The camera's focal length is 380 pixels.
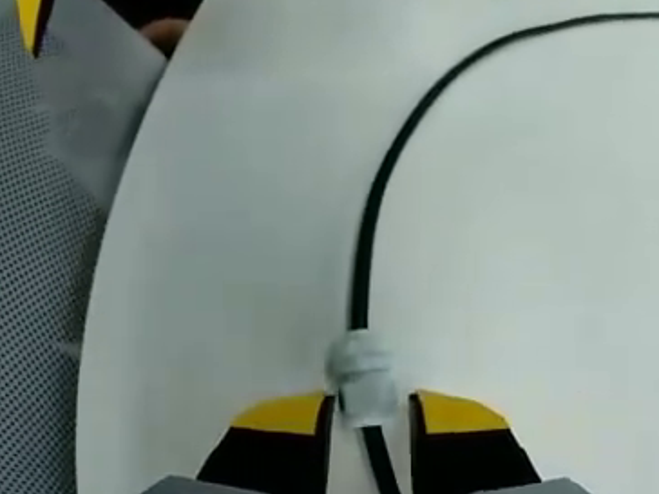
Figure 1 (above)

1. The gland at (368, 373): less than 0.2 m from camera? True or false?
true
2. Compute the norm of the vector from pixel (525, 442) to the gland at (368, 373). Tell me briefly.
Around 0.065 m.
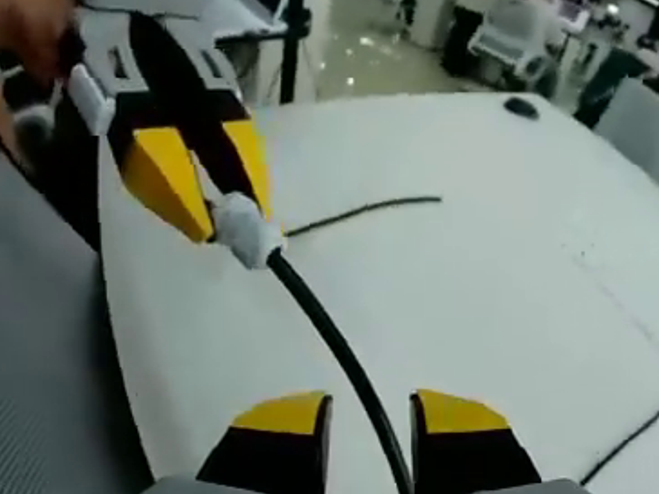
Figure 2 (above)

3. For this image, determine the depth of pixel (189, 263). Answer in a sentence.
It's roughly 0.385 m from the lens.
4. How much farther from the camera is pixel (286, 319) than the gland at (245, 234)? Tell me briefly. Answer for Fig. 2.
Close to 0.216 m.
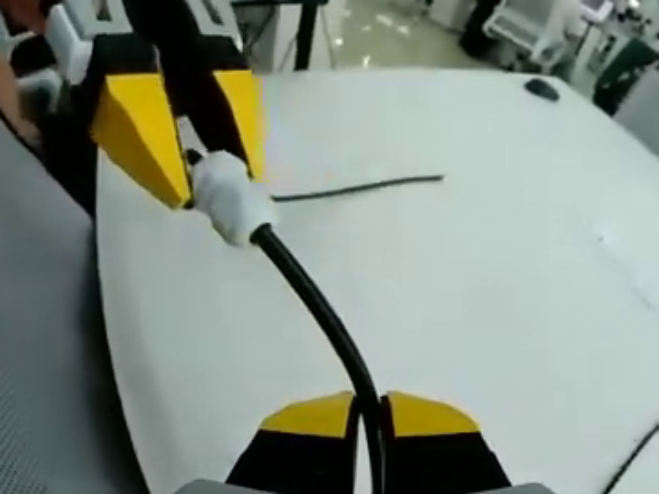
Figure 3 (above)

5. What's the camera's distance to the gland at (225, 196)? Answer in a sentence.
I'd say 0.112 m.
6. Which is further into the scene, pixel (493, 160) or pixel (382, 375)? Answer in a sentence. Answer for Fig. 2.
Pixel (493, 160) is the farther one.
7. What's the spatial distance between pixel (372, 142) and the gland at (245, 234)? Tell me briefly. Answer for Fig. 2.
Somewhere around 0.513 m.
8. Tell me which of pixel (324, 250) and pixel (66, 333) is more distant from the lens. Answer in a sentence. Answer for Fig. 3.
That would be pixel (324, 250).
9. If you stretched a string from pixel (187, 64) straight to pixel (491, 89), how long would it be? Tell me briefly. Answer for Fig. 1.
Roughly 0.220 m.
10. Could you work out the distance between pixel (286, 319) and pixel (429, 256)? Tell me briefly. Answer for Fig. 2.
Estimated: 0.191 m.
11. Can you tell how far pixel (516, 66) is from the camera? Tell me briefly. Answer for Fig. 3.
Around 2.539 m.
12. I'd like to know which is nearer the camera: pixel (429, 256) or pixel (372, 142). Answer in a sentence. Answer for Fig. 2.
It's pixel (429, 256).
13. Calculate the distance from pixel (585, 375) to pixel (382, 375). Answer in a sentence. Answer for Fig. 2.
That's roughly 0.238 m.
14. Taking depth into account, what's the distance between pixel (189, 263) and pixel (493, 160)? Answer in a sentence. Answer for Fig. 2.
They're about 0.548 m apart.
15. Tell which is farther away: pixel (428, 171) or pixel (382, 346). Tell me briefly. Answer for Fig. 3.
Pixel (428, 171).
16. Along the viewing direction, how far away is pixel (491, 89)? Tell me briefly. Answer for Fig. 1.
Around 0.194 m.
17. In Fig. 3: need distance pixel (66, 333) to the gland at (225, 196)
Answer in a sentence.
I get 0.250 m.
